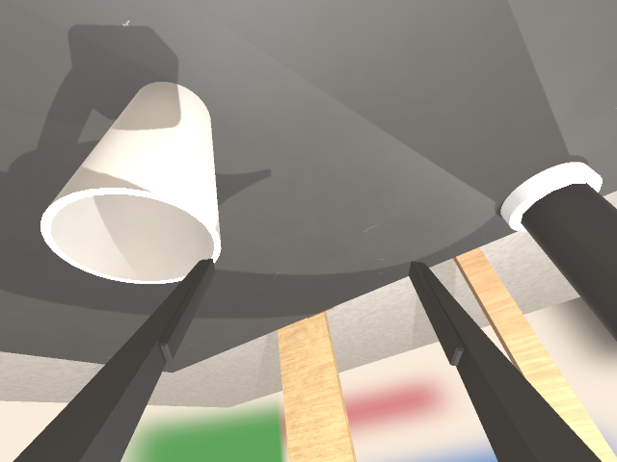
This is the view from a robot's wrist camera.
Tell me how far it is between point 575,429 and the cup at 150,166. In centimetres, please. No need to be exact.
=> About 139 centimetres, straight-line.
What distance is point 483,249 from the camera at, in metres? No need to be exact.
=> It's 2.13 metres away.
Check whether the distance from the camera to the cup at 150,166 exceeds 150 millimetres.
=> nope
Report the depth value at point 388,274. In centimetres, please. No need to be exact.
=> Roughly 42 centimetres from the viewpoint.
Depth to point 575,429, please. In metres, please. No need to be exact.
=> It's about 0.92 metres away.
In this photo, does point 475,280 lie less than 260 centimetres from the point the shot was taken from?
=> yep
